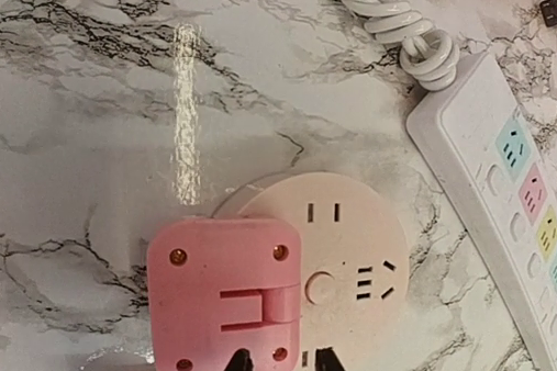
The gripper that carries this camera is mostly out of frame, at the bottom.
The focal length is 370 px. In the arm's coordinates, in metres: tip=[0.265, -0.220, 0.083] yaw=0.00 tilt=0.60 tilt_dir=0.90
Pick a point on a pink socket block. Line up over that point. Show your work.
Pink socket block: pixel (224, 277)
Where the gripper would land: (248, 324)
Offset right in the picture ≈ -0.007 m
Offset up in the picture ≈ 0.019 m
Picture right, in the arm's axes = (cos(yaw), sin(yaw)) = (cos(0.00), sin(0.00)) = (1.000, 0.000)
Picture up, in the arm's axes = (-sin(yaw), cos(yaw)) = (0.000, 1.000)
Move = offset right * picture right + offset up * picture up = -0.007 * (1.000, 0.000) + 0.019 * (0.000, 1.000) = (-0.007, 0.019) m
New position = tip + move = (0.265, -0.220) + (-0.007, 0.019) = (0.258, -0.201) m
Distance to move = sqrt((-0.007)^2 + 0.019^2) = 0.02025 m
Lined up before moving (within 0.02 m)? 0.02025 >= 0.02, so no
